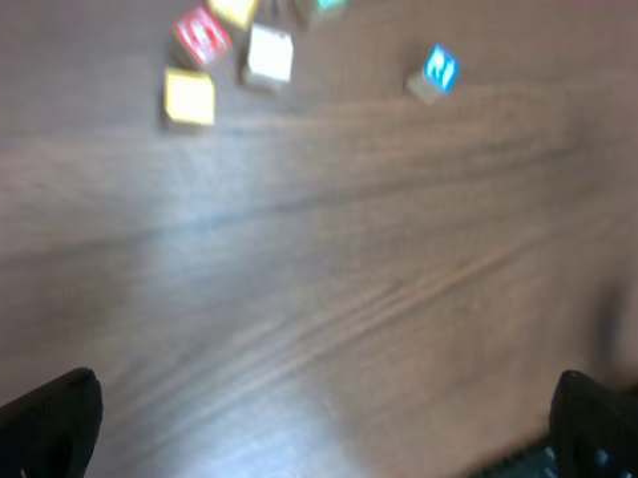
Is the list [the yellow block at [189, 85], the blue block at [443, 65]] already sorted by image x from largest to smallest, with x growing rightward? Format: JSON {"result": "no"}
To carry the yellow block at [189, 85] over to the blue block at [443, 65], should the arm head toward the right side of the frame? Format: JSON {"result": "yes"}
